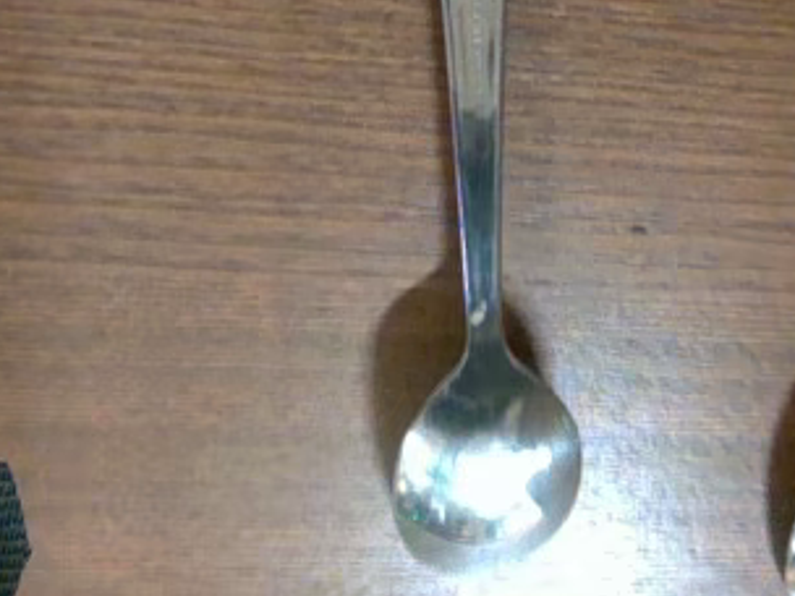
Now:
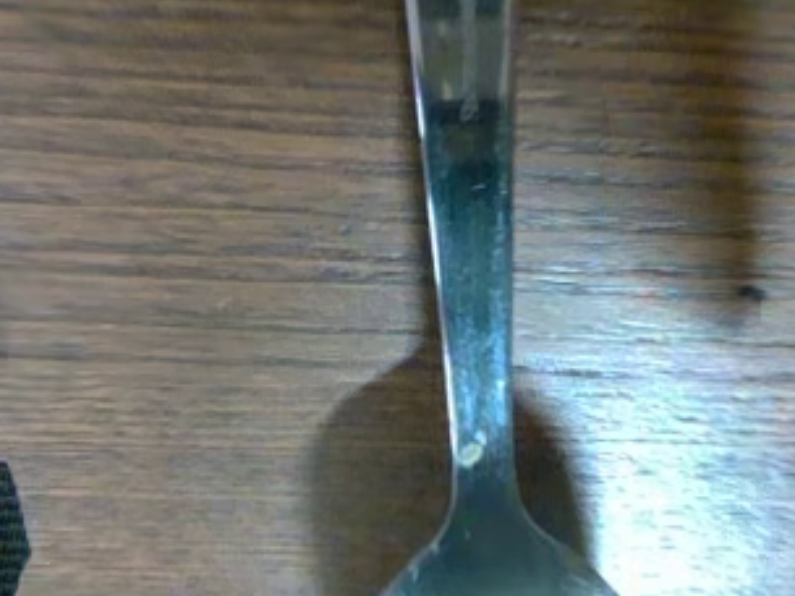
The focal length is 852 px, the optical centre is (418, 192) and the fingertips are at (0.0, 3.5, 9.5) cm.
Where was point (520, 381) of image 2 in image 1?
[505, 285]
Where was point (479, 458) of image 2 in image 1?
[483, 319]
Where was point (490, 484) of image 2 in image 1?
[489, 338]
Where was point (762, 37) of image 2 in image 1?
[636, 78]
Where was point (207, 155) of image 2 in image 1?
[325, 142]
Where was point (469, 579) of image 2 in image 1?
[471, 402]
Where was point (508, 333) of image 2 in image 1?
[499, 247]
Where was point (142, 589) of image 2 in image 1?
[260, 435]
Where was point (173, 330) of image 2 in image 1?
[298, 252]
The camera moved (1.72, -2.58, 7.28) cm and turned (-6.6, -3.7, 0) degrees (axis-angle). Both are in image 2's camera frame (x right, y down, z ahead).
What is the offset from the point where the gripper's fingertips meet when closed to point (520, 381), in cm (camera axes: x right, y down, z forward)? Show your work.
In image 1: (505, 285)
Lens distortion: small
Corrected for the turn = (505, 285) rotated by (6.6, 3.7, 0) degrees = (560, 187)
Parallax in y = 187 − 381 = -194 px
Pixels from centre = 187 − 192 = -5 px
Depth = (focal length × move down − pixels from centre × move ahead) ÷ parallax = (852 × (-2.58) − (-5) × 7.28) ÷ (-194) = (-2198.16 − (-36.4)) ÷ (-194) = -2161.76 ÷ (-194) = 11.1 cm
Right of the camera = (x − centre x) × depth ÷ focal length = (520 − 418) × 11.1 ÷ 852 = 1.3 cm
Down from the camera = (y − centre y) × depth ÷ focal length = (381 − 192) × 11.1 ÷ 852 = 2.5 cm
Offset = (right, down, depth) − fingertips = (1.3, 2.5, 11.1) − (0.0, 3.5, 9.5) = (1.3, -1.0, 1.6) cm
Between the fingers? no
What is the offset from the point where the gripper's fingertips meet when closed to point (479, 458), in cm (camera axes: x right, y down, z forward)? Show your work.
In image 1: (483, 319)
Lens distortion: small
Corrected for the turn = (483, 319) rotated by (6.6, 3.7, 0) degrees = (538, 220)
Parallax in y = 220 − 458 = -238 px
Pixels from centre = 220 − 192 = 28 px
Depth = (focal length × move down − pixels from centre × move ahead) ÷ parallax = (852 × (-2.58) − 28 × 7.28) ÷ (-238) = (-2198.16 − 203.84) ÷ (-238) = -2402 ÷ (-238) = 10.1 cm
Right of the camera = (x − centre x) × depth ÷ focal length = (479 − 418) × 10.1 ÷ 852 = 0.7 cm
Down from the camera = (y − centre y) × depth ÷ focal length = (458 − 192) × 10.1 ÷ 852 = 3.2 cm
Offset = (right, down, depth) − fingertips = (0.7, 3.2, 10.1) − (0.0, 3.5, 9.5) = (0.7, -0.3, 0.6) cm
Between the fingers? maybe
